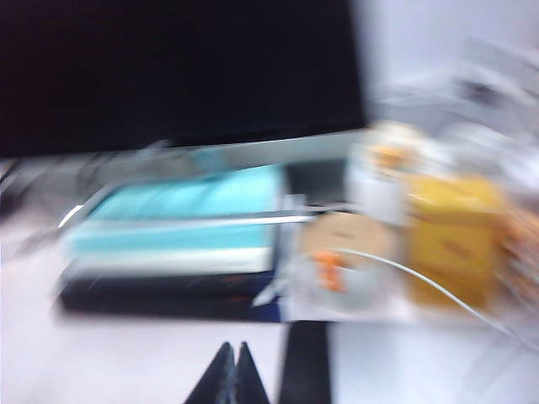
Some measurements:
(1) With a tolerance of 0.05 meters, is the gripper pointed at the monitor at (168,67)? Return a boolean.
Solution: false
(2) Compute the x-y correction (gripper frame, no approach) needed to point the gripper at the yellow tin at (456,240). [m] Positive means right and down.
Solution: 0.185, 0.152
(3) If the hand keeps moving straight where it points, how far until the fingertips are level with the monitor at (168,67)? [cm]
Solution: 37.4
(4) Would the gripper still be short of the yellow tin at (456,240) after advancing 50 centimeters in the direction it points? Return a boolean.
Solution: false
